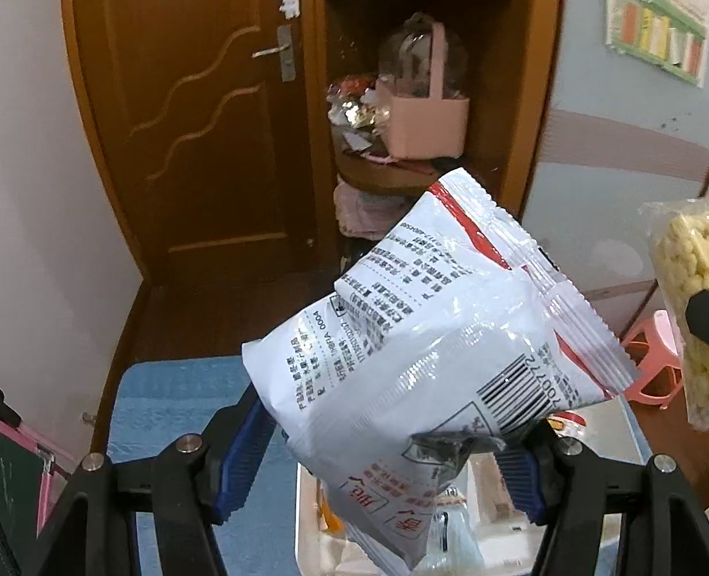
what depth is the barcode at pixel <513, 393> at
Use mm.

approx. 66 mm

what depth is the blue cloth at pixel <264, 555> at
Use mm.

approx. 261 mm

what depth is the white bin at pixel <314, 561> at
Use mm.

approx. 230 mm

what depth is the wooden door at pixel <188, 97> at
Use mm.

approx. 966 mm

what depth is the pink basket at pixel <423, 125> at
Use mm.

approx. 682 mm

